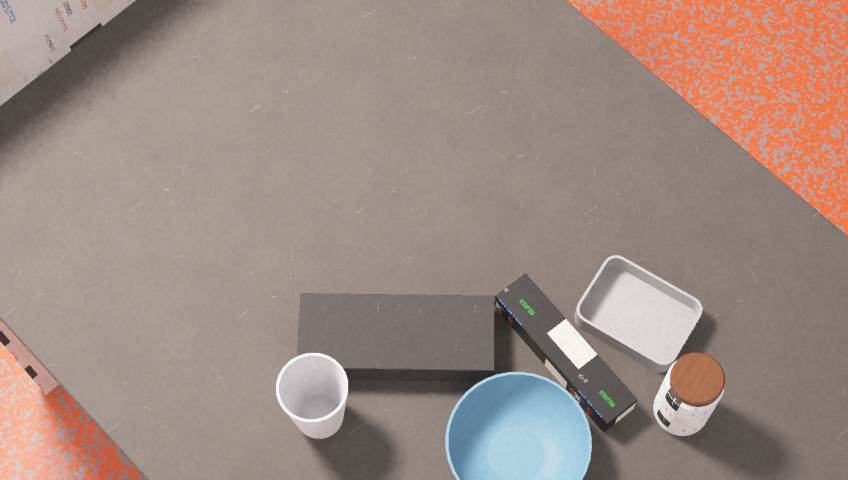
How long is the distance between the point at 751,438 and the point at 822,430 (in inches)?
3.22

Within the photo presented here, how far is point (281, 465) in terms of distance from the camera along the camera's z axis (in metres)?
1.625

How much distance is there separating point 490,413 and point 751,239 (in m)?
0.385

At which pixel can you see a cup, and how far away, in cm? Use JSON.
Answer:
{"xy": [313, 393], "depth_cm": 164.8}

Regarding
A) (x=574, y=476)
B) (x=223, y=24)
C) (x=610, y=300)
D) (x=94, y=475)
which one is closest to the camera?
(x=574, y=476)

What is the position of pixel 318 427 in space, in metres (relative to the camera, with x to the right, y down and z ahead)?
(-0.115, 0.204, 1.567)

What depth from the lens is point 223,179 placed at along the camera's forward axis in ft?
5.795

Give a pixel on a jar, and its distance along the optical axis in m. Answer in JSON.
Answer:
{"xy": [689, 393], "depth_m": 1.525}

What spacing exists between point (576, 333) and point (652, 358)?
0.091 meters

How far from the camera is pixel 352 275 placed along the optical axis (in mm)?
1715

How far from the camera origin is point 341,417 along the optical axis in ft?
5.248

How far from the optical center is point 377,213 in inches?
68.76

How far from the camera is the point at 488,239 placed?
1732mm

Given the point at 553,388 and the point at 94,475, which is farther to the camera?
the point at 94,475

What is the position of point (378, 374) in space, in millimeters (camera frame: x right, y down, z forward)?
(-52, 153, 1642)

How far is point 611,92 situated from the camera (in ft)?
5.935

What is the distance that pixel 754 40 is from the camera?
9.095 feet

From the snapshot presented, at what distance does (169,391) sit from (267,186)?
280 millimetres

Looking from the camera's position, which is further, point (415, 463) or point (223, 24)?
point (223, 24)
